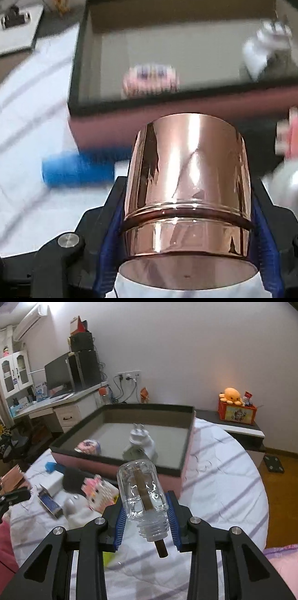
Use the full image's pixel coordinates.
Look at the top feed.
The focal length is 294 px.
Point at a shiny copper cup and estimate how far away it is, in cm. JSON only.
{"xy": [190, 190], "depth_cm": 7.4}
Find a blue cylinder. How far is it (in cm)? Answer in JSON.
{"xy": [78, 171], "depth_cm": 20.4}
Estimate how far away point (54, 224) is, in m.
0.180
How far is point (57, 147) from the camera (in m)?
0.232
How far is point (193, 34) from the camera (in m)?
0.374
